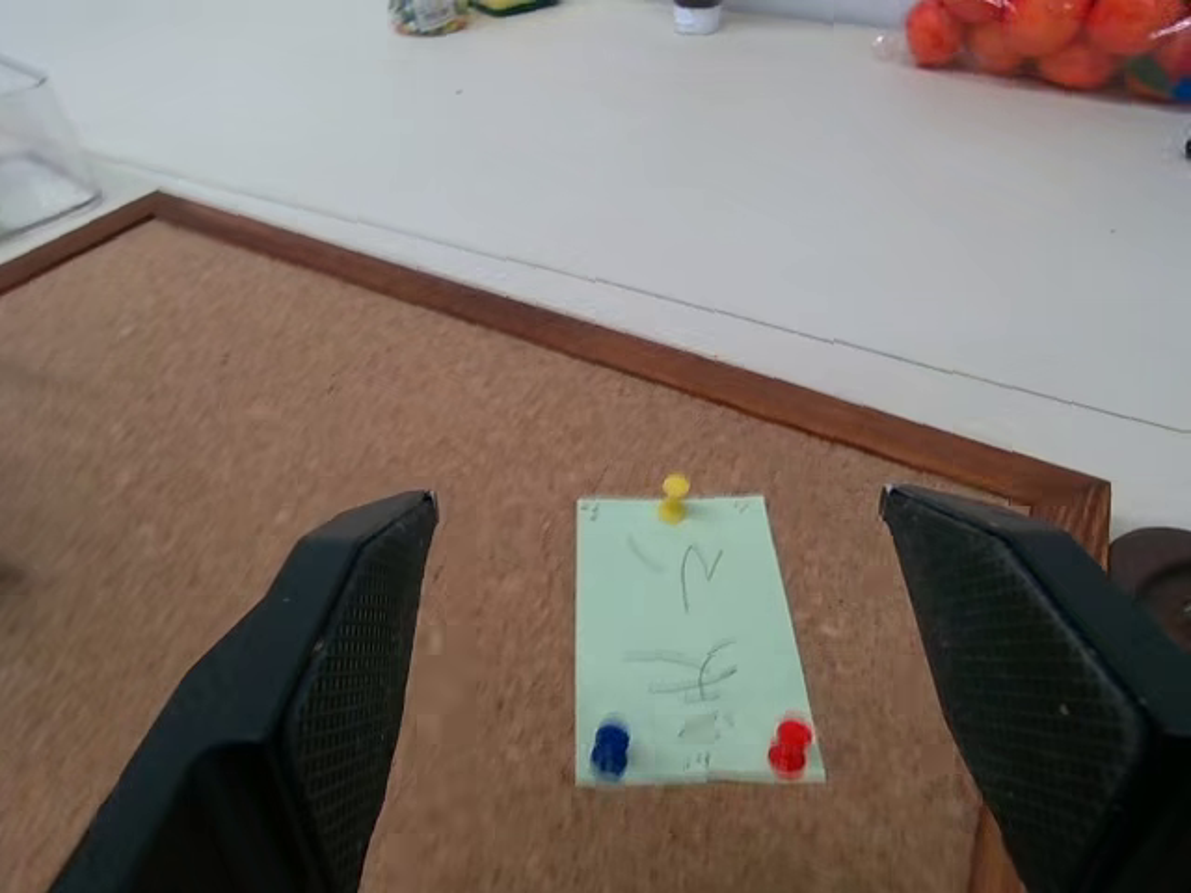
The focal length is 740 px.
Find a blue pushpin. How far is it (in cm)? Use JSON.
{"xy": [609, 754], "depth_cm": 14.8}
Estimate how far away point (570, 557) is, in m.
0.185
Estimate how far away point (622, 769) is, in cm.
14.6
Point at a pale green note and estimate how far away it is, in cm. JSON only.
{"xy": [683, 631], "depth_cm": 17.0}
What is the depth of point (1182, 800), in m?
0.057
